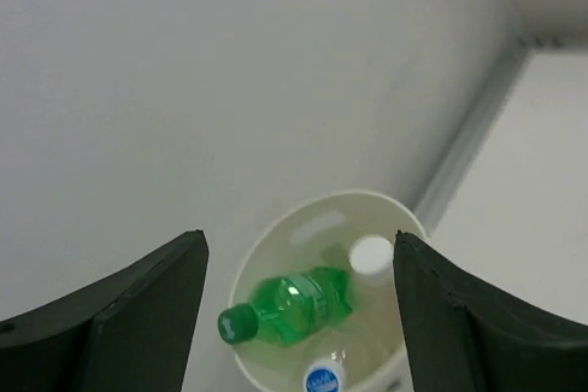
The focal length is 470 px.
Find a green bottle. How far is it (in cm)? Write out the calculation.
Position in the image: (289, 306)
Opposite edges: (278, 277), (293, 343)
Span in the image = √((293 − 278)² + (343 − 277)²) = 68 px
True span ≈ 5.8 cm
Depth = focal length × true span / span in the image = 470 × 5.8 / 68 = 40.1 cm
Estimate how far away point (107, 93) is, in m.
0.41
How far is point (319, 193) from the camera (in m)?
0.61
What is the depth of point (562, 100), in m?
0.68
